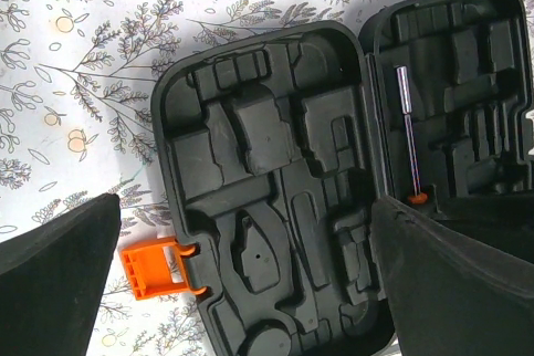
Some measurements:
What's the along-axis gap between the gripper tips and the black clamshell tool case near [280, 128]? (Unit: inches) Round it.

4 in

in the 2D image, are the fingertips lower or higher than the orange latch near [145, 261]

higher

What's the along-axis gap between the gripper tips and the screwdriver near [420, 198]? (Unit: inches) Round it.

4 in

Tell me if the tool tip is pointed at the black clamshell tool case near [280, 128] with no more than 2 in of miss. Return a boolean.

false

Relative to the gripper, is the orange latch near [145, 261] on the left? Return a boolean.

true

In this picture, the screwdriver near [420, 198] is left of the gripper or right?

right

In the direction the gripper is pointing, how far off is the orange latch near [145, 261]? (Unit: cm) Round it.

4 cm

